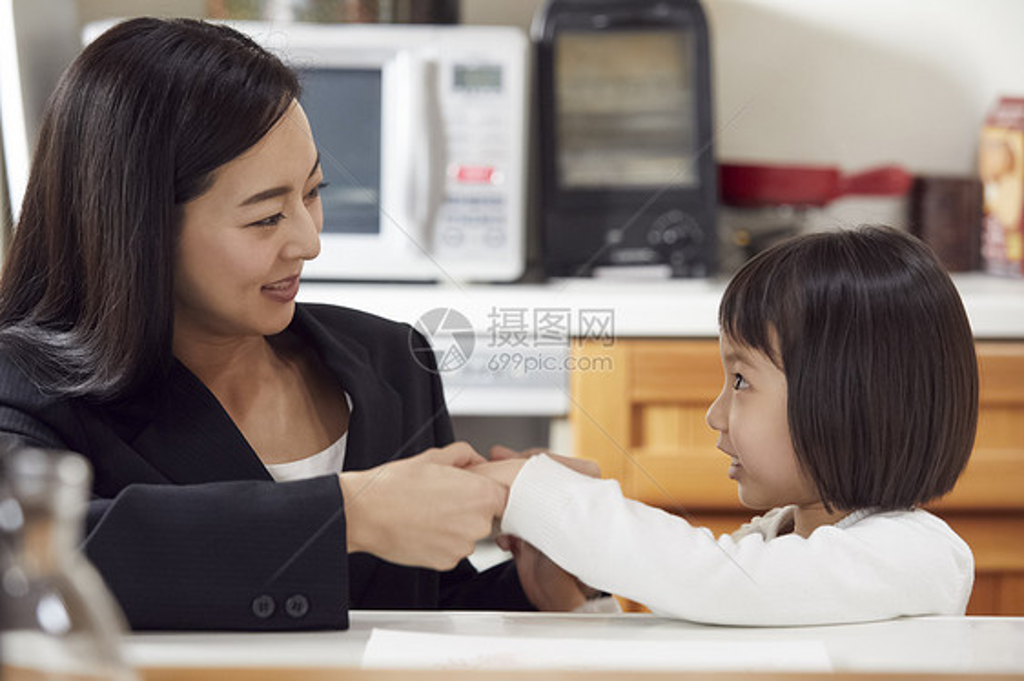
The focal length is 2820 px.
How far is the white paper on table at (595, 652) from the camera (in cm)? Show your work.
Edges: (364, 646), (829, 658)
True size ≈ 36.0 cm
Size in pixels = √((829 − 364)² + (658 − 646)²) = 465 px
Depth = focal length × true size / size in pixels = 2820 × 36.0 / 465 = 218.3 cm
